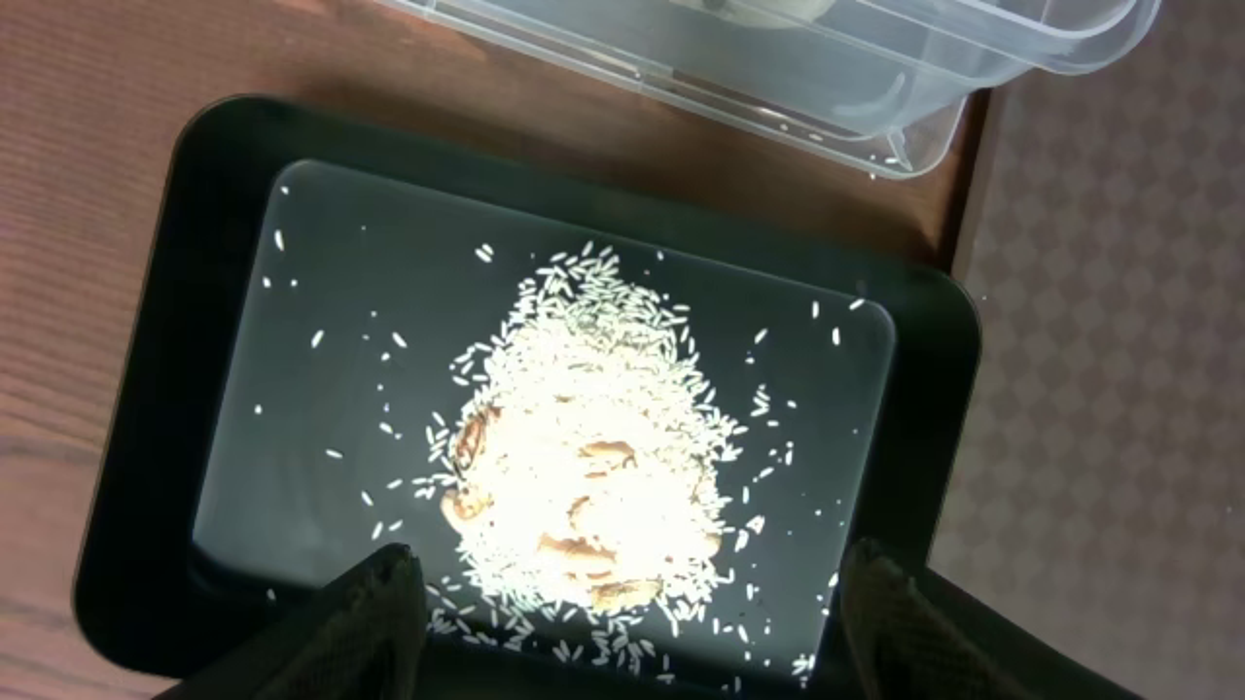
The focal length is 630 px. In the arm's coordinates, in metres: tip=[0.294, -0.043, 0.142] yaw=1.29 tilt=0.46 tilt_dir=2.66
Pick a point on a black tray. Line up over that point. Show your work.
Black tray: at (386, 203)
Where the gripper would land: (587, 436)
Gap right in the image ≈ -0.076 m
Gap up in the image ≈ 0.087 m
Image right, in the arm's axes = (cos(yaw), sin(yaw)) = (cos(1.29), sin(1.29)) = (0.277, 0.961)
Image up, in the arm's axes = (-sin(yaw), cos(yaw)) = (-0.961, 0.277)
Move = gap right * image right + gap up * image up = -0.076 * (0.277, 0.961) + 0.087 * (-0.961, 0.277) = (-0.105, -0.049) m
Target = tip + move = (0.294, -0.043) + (-0.105, -0.049) = (0.189, -0.092) m
Distance to move = sqrt((-0.105)^2 + (-0.049)^2) = 0.116 m
Lined up to begin with (within 0.02 m)? 0.116 >= 0.02, so no
